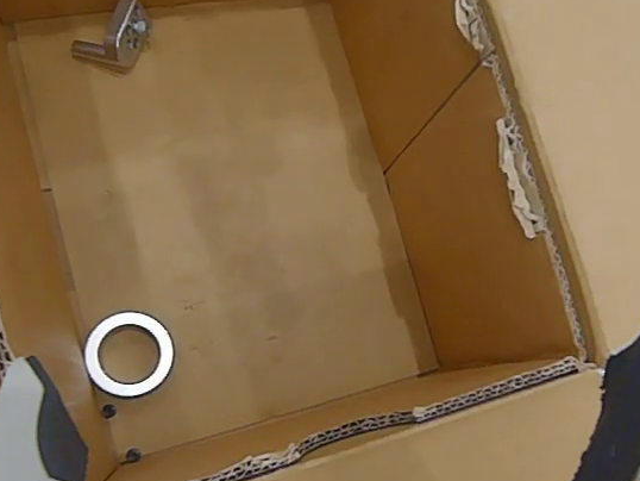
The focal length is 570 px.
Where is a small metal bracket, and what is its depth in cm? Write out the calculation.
Position in the image: (114, 38)
Endpoints: (92, 65), (146, 15)
Apparent size = √((146 − 92)² + (65 − 15)²) = 74 px
Actual size ≈ 4.5 cm
Distance from the camera = focal length × actual size / apparent size = 570 × 4.5 / 74 = 34.7 cm
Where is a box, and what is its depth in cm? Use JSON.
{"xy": [632, 111], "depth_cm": 25.8}
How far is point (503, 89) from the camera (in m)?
0.26
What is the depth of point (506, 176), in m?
0.27
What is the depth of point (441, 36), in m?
0.29
